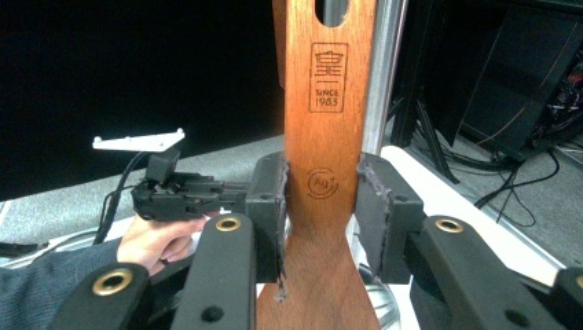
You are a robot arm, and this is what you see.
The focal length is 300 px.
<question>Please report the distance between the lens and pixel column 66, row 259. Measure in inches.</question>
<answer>13.3 in</answer>
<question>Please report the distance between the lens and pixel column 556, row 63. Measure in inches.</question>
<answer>46.9 in</answer>
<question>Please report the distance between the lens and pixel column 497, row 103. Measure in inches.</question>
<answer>57.1 in</answer>
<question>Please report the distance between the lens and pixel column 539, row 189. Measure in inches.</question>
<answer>55.6 in</answer>
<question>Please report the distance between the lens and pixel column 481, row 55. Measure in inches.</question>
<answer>47.1 in</answer>
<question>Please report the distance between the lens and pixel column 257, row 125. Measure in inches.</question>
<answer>56.4 in</answer>
